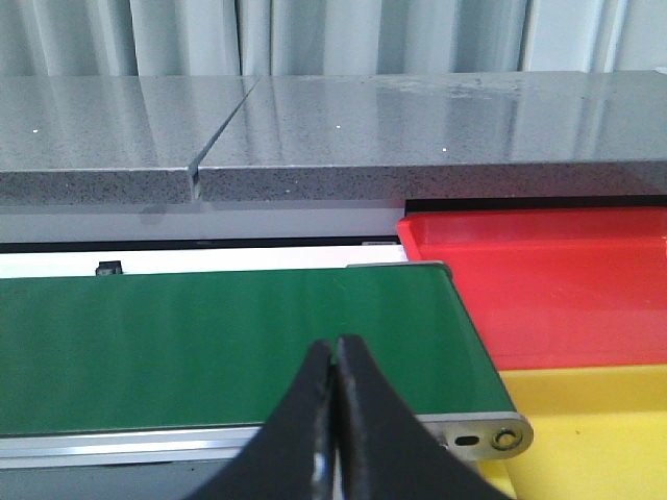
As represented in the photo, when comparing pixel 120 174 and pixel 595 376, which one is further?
pixel 120 174

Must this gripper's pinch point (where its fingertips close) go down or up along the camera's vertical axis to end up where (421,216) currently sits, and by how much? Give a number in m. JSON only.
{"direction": "up", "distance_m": 0.055}

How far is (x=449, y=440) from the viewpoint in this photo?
0.25 meters

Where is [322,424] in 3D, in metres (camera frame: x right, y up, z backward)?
(-0.001, -0.029, -0.079)

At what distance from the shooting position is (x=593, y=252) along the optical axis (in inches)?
21.39

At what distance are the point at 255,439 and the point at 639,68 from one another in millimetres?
1226

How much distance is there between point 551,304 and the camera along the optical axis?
458 mm

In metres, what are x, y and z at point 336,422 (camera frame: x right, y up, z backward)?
(0.001, -0.032, -0.089)

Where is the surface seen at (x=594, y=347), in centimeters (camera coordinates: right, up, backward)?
(20.6, -8.5, -40.4)

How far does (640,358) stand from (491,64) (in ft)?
2.80

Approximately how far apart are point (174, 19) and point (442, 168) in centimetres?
79.8

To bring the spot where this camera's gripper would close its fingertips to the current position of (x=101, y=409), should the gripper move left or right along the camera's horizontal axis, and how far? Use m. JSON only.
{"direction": "left", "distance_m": 0.118}

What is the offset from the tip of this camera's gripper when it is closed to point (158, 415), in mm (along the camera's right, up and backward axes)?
(-88, -56, -141)

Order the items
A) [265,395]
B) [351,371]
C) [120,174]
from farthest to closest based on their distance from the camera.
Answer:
[120,174]
[265,395]
[351,371]

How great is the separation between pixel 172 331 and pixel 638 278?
1.417ft

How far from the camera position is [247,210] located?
21.76 inches

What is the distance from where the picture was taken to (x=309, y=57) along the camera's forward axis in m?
1.07

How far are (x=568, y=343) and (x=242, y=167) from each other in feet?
1.11

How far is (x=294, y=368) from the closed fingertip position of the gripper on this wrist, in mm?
176

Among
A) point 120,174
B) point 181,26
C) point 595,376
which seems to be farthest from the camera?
point 181,26

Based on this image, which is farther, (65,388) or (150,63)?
(150,63)

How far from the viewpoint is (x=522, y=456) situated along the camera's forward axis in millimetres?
312

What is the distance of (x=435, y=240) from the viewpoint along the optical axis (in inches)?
21.97

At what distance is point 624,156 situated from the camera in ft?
1.76

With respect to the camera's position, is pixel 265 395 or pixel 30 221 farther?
pixel 30 221

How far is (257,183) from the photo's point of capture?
1.731 ft

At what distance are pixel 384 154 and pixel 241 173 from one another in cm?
15.3
